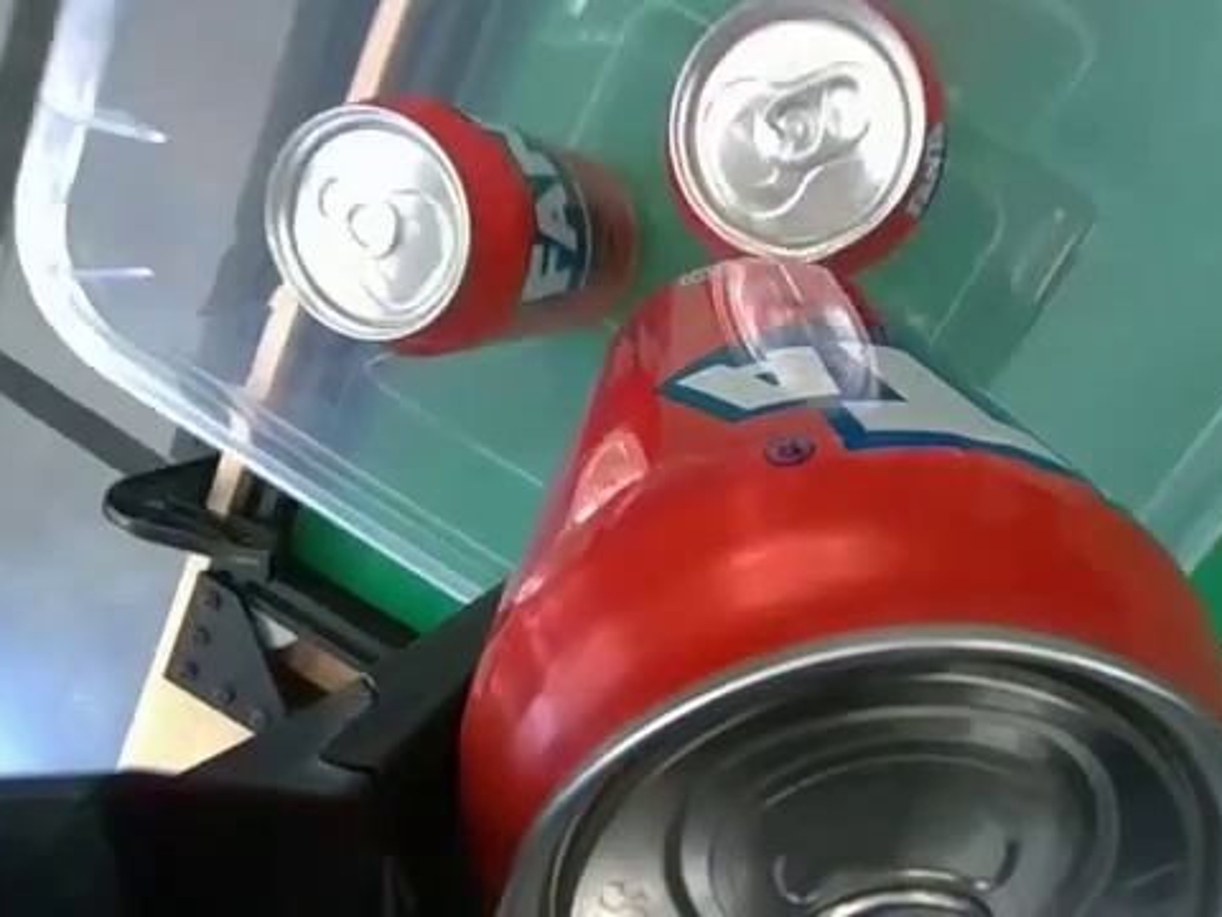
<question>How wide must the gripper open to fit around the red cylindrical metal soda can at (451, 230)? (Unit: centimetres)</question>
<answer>Measured across, the red cylindrical metal soda can at (451, 230) comes to 5.8 cm.</answer>
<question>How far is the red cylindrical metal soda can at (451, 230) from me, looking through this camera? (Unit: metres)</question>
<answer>From the viewpoint of this photo, the red cylindrical metal soda can at (451, 230) is 0.190 m away.</answer>
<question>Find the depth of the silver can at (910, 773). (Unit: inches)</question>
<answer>The depth of the silver can at (910, 773) is 2.7 in.</answer>
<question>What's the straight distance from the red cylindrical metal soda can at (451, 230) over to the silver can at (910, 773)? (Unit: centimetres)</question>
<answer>The vector from the red cylindrical metal soda can at (451, 230) to the silver can at (910, 773) has a length of 16.6 cm.</answer>
